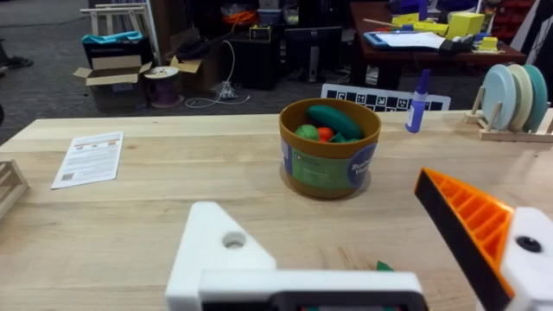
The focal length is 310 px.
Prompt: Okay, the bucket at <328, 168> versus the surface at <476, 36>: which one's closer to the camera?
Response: the bucket at <328, 168>

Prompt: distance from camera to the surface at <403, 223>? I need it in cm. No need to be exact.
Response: 40 cm

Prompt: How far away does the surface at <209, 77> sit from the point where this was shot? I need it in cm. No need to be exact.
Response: 346 cm

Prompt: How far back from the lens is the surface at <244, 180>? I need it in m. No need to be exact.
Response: 0.50 m

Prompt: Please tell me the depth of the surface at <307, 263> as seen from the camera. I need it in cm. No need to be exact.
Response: 35 cm

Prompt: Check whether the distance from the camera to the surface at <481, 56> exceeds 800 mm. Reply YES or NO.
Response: YES

